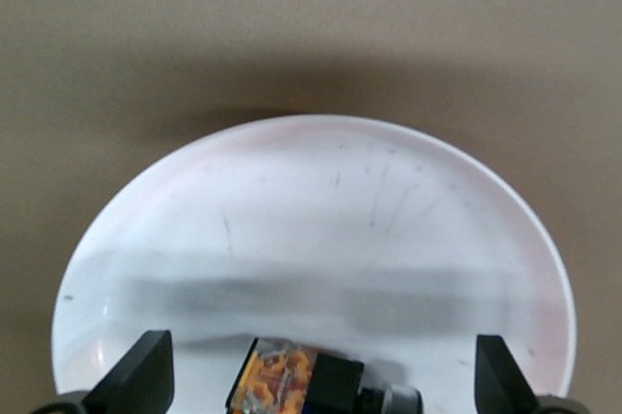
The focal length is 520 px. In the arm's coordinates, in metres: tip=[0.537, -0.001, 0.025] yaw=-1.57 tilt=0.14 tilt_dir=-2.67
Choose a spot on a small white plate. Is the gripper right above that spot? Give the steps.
Small white plate: at (352, 236)
Spot straight below the gripper: (328, 295)
Error right in the picture ≈ 0.009 m
Error up in the picture ≈ 0.024 m
Picture right, in the arm's axes = (cos(yaw), sin(yaw)) = (cos(-1.57), sin(-1.57)) = (0.001, -1.000)
Picture up, in the arm's axes = (-sin(yaw), cos(yaw)) = (1.000, 0.001)
Move = error right * picture right + error up * picture up = 0.009 * (0.001, -1.000) + 0.024 * (1.000, 0.001) = (0.024, -0.009) m
Target = tip + move = (0.537, -0.001) + (0.024, -0.009) = (0.561, -0.010) m
Length of the move = sqrt(0.024^2 + (-0.009)^2) = 0.026 m
Lined up (within 0.02 m)? 0.026 >= 0.02, so no
